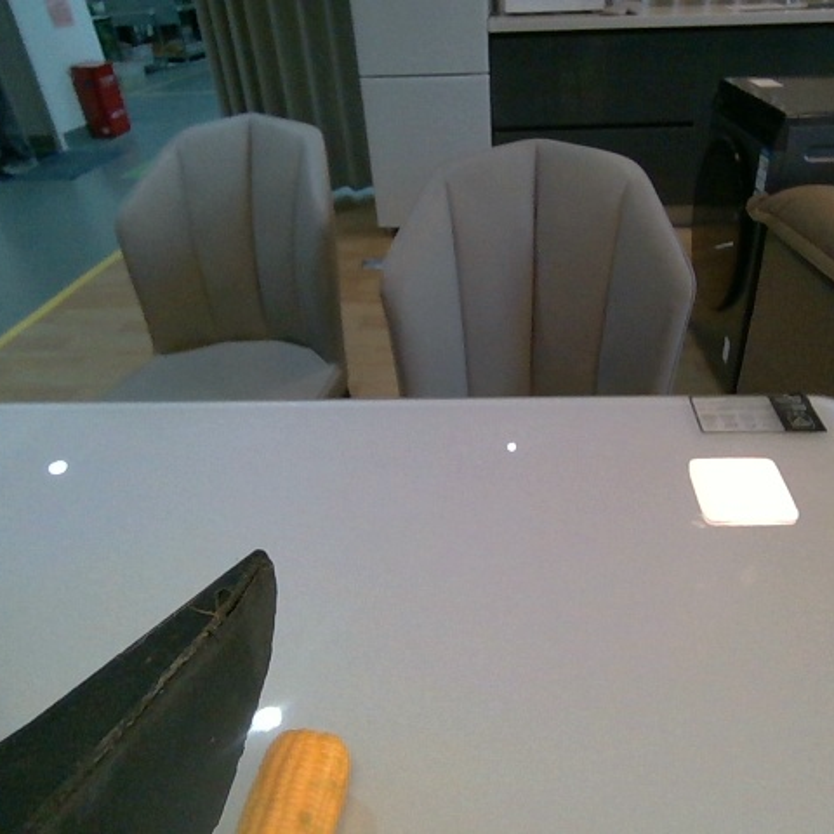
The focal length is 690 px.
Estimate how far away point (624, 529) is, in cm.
64.9
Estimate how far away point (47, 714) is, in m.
0.07
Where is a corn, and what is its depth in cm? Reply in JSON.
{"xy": [296, 782], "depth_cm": 38.2}
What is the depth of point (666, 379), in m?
0.98
